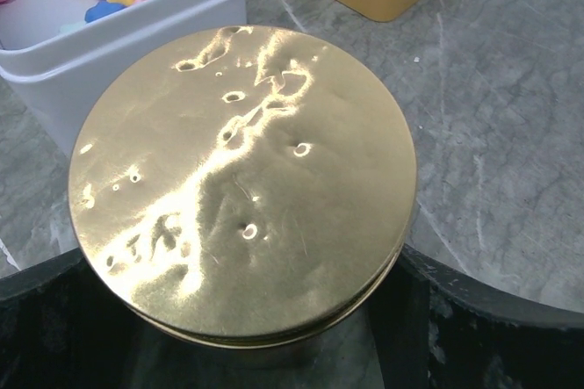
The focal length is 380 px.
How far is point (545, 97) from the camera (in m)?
0.194
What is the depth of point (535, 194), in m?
0.165
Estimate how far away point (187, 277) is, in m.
0.077
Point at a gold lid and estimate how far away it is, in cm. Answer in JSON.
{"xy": [242, 175], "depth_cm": 8.7}
